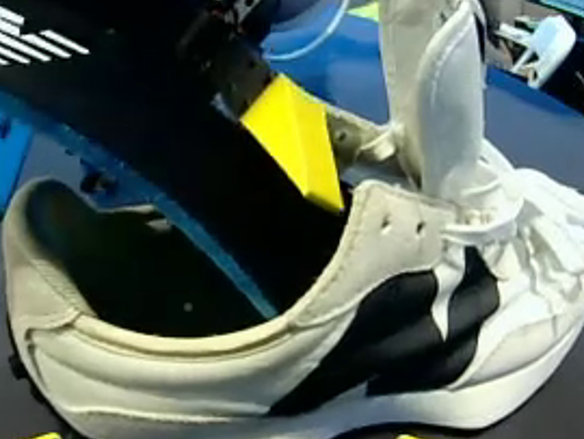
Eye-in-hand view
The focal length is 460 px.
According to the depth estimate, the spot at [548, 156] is 383 millimetres from the camera.
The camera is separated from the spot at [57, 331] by 114 millimetres.
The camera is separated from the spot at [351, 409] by 160 millimetres.
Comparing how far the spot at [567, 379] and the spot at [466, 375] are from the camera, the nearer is the spot at [466, 375].
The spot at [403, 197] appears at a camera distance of 135 millimetres.
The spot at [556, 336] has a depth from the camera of 170 millimetres.
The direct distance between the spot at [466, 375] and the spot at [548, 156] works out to 308 millimetres.
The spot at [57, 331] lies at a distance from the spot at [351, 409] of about 108 millimetres.
